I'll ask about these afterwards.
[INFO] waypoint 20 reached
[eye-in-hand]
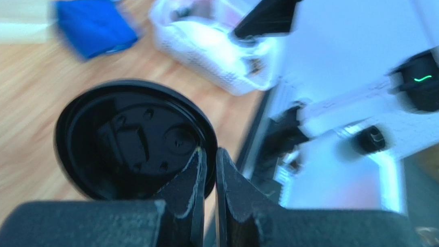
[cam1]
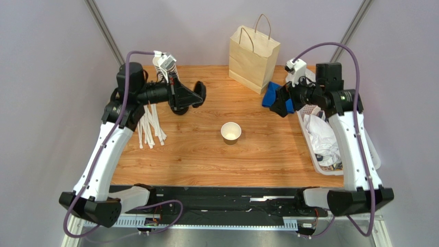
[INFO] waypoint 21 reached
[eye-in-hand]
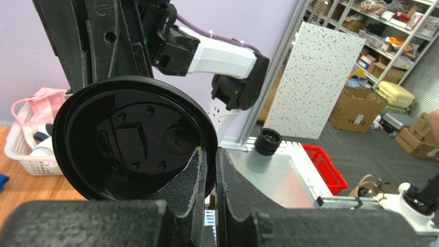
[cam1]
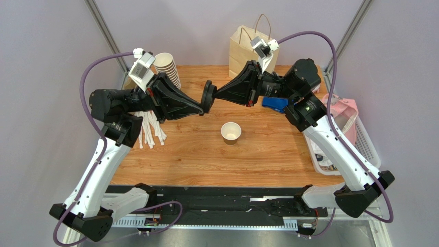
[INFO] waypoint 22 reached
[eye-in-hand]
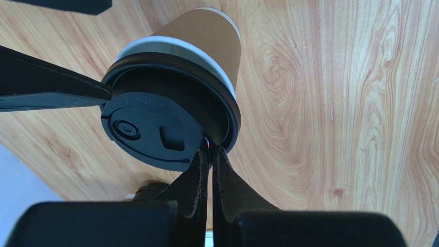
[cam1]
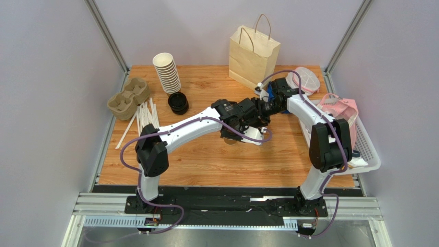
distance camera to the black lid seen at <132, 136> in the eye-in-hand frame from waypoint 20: 15.1 cm.
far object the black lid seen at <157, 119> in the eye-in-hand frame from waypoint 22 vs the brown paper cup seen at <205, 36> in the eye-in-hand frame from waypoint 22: The brown paper cup.
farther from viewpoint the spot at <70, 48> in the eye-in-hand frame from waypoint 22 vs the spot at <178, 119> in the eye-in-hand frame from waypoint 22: The spot at <70, 48> in the eye-in-hand frame from waypoint 22.
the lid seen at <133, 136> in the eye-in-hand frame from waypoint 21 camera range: 15.1 cm.
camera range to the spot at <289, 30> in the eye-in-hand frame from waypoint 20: 35.0 cm.
